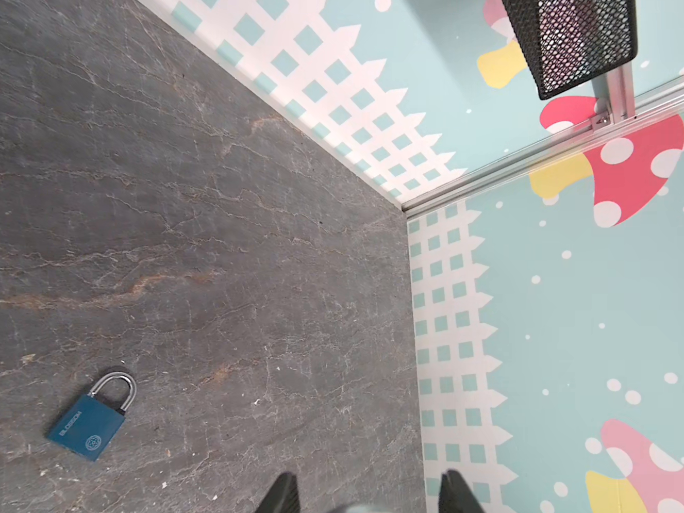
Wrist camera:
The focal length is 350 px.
**Question:** In which direction, right or left, would the blue padlock at 90,419 travel across the frame if it were brought toward the middle?
(a) left (b) right
**Answer:** b

**Question:** If someone blew on the blue padlock at 90,419 from the side facing away from the middle of the photo, which way would it drift in the image, left or right?
(a) left (b) right
**Answer:** b

